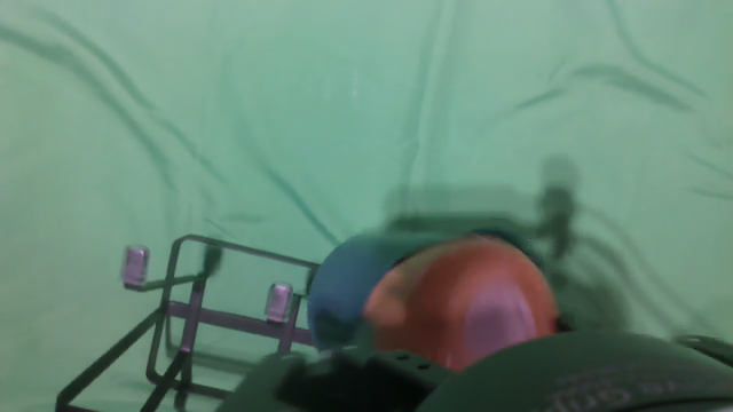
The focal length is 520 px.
**Question:** What's the depth to the spot at x=583, y=239?
[A] 36.6 inches
[B] 54.6 inches
[C] 24.5 inches
[D] 16.5 inches
**Answer:** D

**Question:** the camera and the spot at x=192, y=168 more than 20 inches apart?
[A] No
[B] Yes
**Answer:** A

**Question:** Quick one: depth of the spot at x=585, y=216?
[A] 16.4 inches
[B] 9.4 inches
**Answer:** A

**Question:** The spot at x=564, y=150 is how far from the camera?
[A] 42.6 inches
[B] 16.1 inches
[C] 26.2 inches
**Answer:** B

**Question:** Depth of the spot at x=170, y=258 from the viewer?
[A] 41.5 inches
[B] 16.3 inches
[C] 26.0 inches
**Answer:** B

**Question:** How far off is the spot at x=138, y=150 from the spot at x=40, y=152?
[A] 1.5 inches
[B] 5.9 inches
[C] 3.0 inches
**Answer:** C

**Question:** i need the depth for the spot at x=138, y=150
[A] 5.1 inches
[B] 7.4 inches
[C] 10.9 inches
[D] 15.9 inches
**Answer:** D

